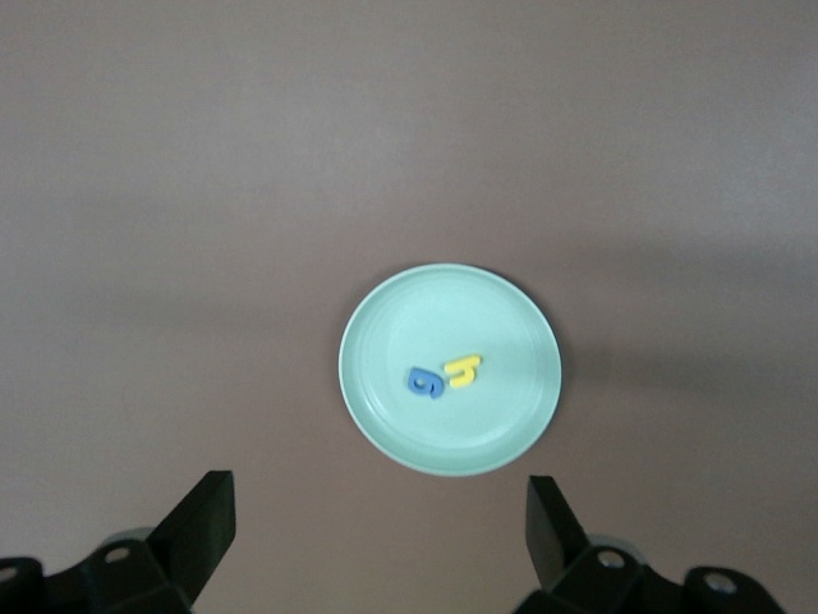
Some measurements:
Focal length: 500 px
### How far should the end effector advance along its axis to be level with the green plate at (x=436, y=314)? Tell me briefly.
About 29.3 centimeters, forward only.

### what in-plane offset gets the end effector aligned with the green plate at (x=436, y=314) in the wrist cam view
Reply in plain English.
3.1 centimeters right and 3.5 centimeters up to line up with the green plate at (x=436, y=314).

